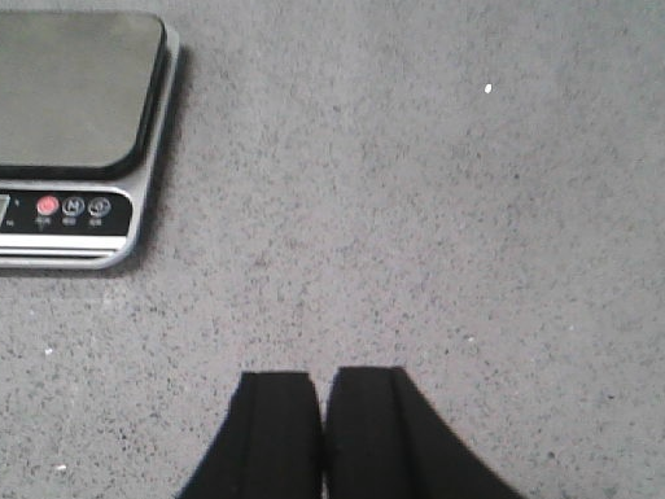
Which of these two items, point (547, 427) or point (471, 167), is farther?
point (471, 167)

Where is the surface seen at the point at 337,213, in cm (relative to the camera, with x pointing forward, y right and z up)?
(38.7, 0.3, 2.2)

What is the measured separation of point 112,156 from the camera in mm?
362

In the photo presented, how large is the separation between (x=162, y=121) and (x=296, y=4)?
6.73 inches

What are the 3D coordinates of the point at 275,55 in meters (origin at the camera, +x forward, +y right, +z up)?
(0.467, -0.042, 0.143)

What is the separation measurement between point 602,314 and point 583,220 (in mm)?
63

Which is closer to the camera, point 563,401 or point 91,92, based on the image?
point 563,401

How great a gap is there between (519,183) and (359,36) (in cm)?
17.1

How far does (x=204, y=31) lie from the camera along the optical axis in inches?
18.90

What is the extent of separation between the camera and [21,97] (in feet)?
1.266

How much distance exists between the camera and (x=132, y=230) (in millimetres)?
349

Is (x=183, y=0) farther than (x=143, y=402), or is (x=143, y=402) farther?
(x=183, y=0)

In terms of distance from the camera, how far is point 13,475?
29.6 centimetres

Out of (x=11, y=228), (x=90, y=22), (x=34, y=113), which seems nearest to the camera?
(x=11, y=228)

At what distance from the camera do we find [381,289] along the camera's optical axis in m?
0.358

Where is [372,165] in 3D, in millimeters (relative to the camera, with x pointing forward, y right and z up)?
(409, 26, 54)

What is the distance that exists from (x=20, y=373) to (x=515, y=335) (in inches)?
10.16

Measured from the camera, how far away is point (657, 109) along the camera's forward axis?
440 millimetres

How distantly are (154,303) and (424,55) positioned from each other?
268 mm

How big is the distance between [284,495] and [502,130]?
1.267ft

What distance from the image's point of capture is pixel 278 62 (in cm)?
46.3

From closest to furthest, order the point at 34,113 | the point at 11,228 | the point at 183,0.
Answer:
1. the point at 11,228
2. the point at 34,113
3. the point at 183,0

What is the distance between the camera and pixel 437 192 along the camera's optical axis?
0.397 m
